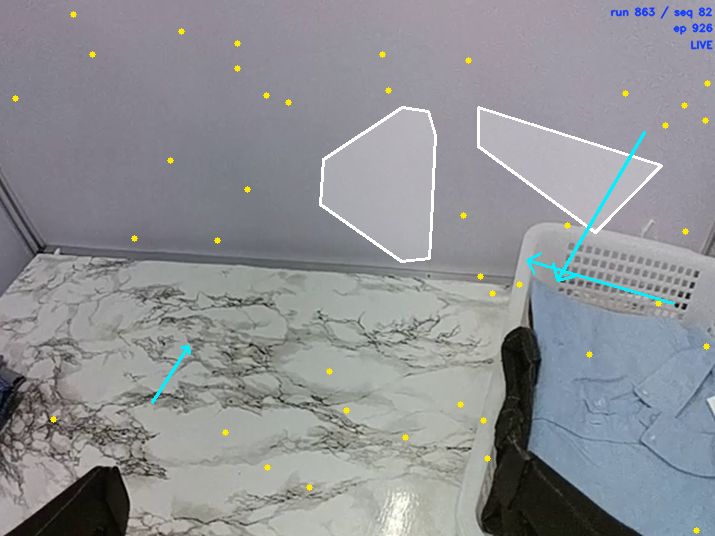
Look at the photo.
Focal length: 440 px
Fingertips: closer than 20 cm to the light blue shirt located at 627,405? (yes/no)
No.
